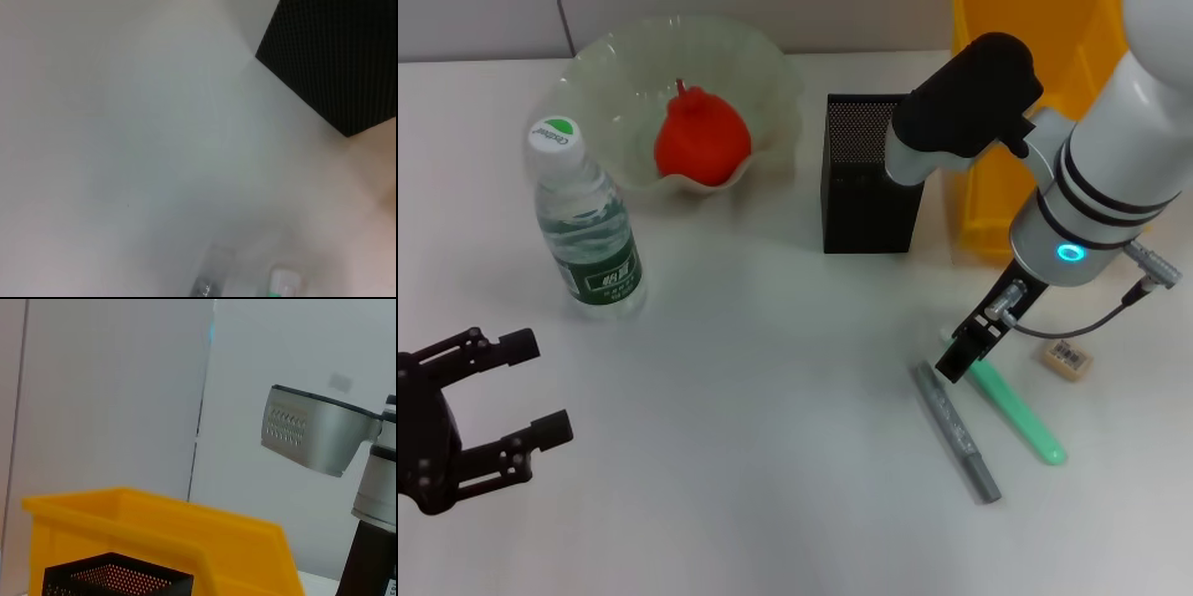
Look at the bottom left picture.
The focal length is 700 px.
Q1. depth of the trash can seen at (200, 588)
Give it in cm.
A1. 51.6 centimeters

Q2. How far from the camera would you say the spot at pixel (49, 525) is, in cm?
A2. 59.4 centimeters

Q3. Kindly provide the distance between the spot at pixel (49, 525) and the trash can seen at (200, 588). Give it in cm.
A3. 15.4 centimeters

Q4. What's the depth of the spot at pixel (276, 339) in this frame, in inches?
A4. 38.6 inches

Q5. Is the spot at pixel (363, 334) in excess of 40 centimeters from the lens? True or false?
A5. True

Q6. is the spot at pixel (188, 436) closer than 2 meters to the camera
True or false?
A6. True

